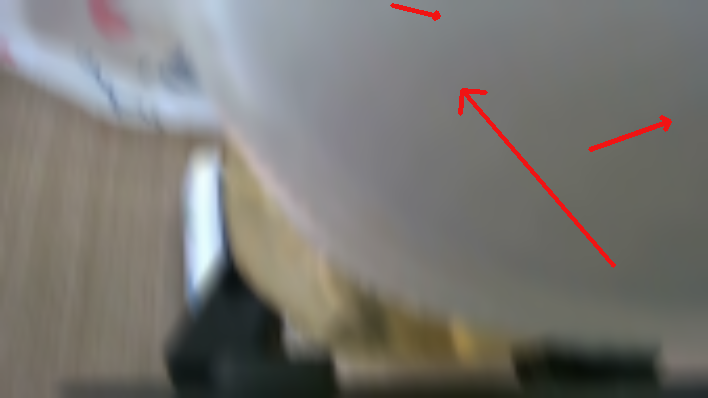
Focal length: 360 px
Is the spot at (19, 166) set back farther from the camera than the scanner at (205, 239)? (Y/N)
Y
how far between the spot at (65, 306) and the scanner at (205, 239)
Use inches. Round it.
approximately 3 inches
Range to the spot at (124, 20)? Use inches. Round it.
approximately 9 inches
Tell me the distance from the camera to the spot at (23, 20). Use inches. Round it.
approximately 7 inches
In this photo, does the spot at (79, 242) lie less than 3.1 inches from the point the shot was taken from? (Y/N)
N
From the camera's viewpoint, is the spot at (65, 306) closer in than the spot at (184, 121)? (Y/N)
Y
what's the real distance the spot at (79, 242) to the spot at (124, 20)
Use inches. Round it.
approximately 6 inches
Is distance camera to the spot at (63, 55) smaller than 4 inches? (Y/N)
N
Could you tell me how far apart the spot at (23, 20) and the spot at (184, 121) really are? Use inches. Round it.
approximately 3 inches
